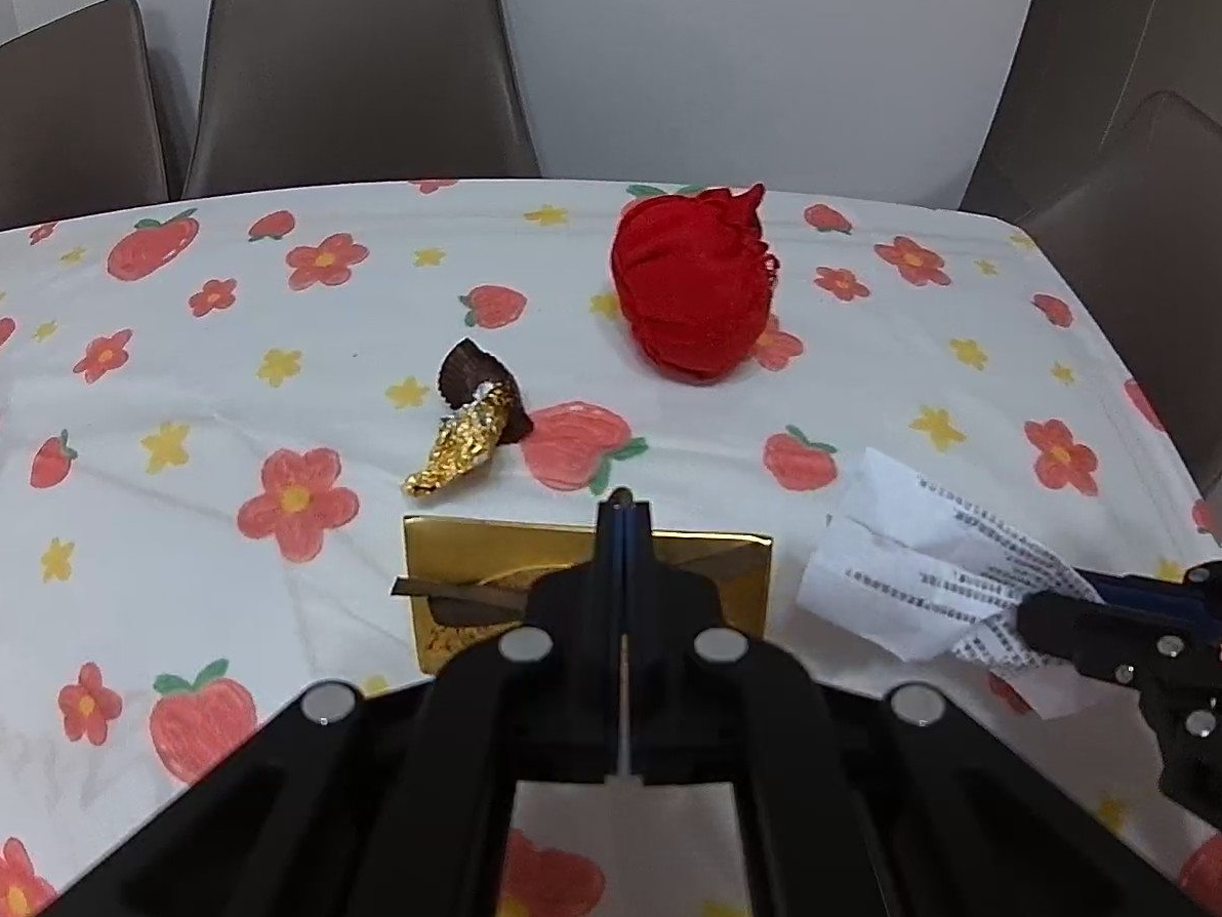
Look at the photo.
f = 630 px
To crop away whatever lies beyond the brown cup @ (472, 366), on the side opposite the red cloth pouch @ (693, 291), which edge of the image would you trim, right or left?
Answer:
left
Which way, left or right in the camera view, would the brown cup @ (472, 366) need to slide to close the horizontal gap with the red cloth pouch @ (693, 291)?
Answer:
right
